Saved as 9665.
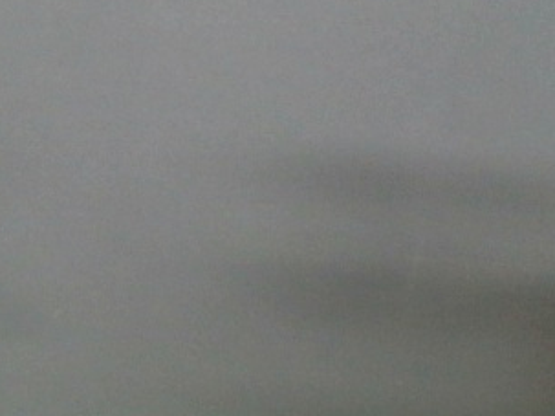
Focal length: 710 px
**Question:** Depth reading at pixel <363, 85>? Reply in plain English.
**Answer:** It's roughly 54.5 cm from the lens.

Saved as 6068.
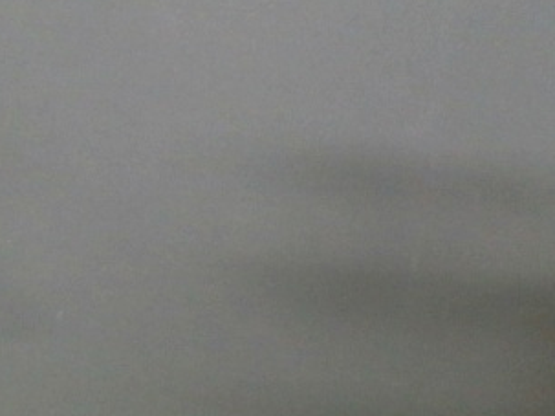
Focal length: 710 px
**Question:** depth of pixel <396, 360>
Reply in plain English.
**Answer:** That's 62.8 cm.

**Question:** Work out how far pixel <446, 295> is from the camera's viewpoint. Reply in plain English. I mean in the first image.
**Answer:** Its depth is about 60.1 cm.

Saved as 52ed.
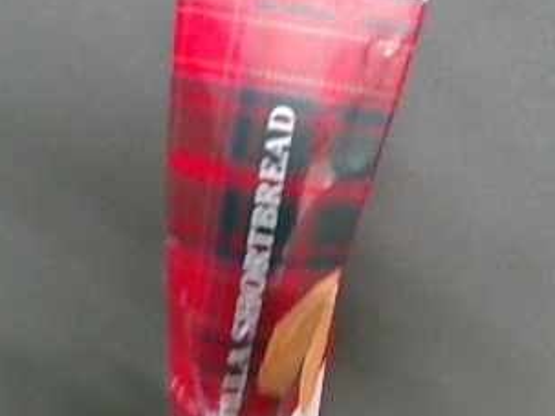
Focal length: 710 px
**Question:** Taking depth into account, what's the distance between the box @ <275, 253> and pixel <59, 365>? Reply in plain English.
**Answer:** 16.4 cm

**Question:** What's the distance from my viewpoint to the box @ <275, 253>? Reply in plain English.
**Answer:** 12.4 cm from the camera.

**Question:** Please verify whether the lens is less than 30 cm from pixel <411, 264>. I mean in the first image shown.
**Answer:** no

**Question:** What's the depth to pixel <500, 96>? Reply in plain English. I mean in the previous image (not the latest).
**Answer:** Estimated at 54.9 cm.

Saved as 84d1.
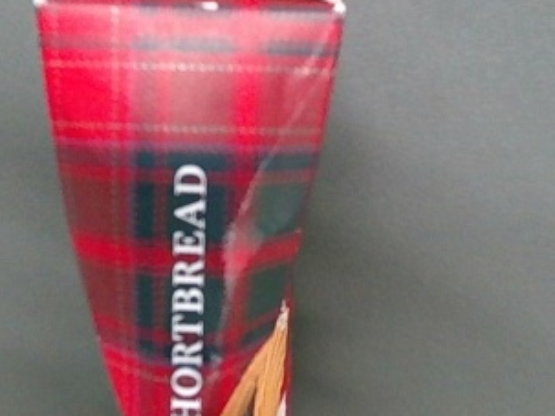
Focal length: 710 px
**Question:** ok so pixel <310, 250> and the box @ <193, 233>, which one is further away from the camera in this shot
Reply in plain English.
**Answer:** The more distant is pixel <310, 250>.

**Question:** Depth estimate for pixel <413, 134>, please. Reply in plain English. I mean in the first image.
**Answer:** Roughly 55.7 cm.

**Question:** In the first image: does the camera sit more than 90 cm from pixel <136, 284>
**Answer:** no

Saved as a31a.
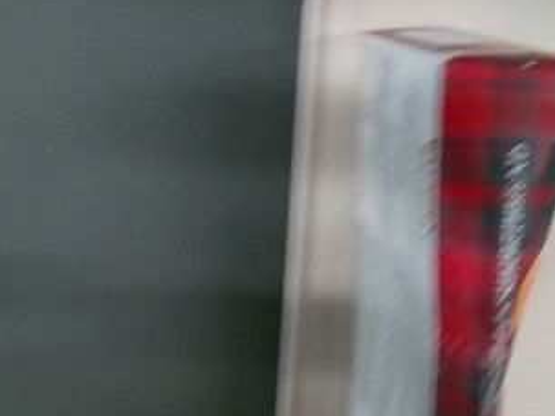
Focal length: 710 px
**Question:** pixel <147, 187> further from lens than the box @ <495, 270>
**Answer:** yes

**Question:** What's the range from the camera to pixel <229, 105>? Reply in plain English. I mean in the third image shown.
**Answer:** Pixel <229, 105> sits about 11.4 cm away.

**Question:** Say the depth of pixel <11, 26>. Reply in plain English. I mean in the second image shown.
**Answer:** It's about 54.2 cm away.

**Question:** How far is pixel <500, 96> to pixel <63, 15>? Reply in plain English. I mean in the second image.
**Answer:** Best guess: 34.1 cm.

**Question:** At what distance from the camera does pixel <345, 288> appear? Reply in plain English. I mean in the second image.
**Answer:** Estimated at 60.7 cm.

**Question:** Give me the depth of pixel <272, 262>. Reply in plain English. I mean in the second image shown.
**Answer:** The depth is 60.1 cm.

